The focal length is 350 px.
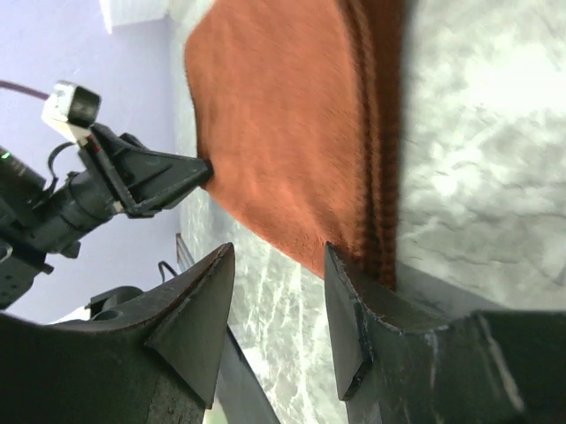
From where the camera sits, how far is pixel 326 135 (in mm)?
161

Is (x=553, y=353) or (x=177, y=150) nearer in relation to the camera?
(x=553, y=353)

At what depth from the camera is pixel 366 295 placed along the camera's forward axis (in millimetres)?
90

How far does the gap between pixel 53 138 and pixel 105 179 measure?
443mm

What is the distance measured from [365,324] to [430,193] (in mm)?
61

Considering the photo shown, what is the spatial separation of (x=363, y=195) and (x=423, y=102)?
0.040 meters

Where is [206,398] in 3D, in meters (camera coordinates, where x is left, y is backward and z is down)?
(0.025, -0.102, 0.056)

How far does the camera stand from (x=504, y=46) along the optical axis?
90 millimetres

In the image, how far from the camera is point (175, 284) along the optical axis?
0.326ft

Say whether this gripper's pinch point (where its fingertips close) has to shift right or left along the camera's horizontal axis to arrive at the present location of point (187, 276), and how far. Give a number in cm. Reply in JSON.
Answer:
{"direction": "left", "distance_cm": 2.6}

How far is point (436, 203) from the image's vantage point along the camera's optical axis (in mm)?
114

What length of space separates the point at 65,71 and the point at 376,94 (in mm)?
738

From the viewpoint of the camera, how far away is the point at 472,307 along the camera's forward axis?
0.343 feet

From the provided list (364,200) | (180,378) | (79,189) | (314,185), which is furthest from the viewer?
(79,189)

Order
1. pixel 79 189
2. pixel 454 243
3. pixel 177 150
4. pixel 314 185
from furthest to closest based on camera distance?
1. pixel 177 150
2. pixel 79 189
3. pixel 314 185
4. pixel 454 243

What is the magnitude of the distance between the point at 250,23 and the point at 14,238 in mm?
327

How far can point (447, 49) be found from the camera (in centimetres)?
10.5

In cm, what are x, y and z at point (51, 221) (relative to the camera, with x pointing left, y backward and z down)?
(24.9, -36.0, 1.2)

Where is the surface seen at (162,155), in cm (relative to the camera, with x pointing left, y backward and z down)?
(13.1, -35.5, -5.6)

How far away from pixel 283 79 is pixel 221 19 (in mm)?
118

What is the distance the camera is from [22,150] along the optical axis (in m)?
0.654

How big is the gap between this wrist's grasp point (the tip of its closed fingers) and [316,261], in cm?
3.8

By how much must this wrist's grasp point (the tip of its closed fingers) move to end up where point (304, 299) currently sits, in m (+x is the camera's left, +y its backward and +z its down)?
(-0.014, -0.061, 0.035)

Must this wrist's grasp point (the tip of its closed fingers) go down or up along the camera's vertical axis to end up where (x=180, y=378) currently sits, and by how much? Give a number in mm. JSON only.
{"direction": "down", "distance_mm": 21}

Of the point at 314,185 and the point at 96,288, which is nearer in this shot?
the point at 314,185

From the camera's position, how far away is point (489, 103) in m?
0.095

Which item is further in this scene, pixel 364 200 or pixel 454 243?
pixel 364 200
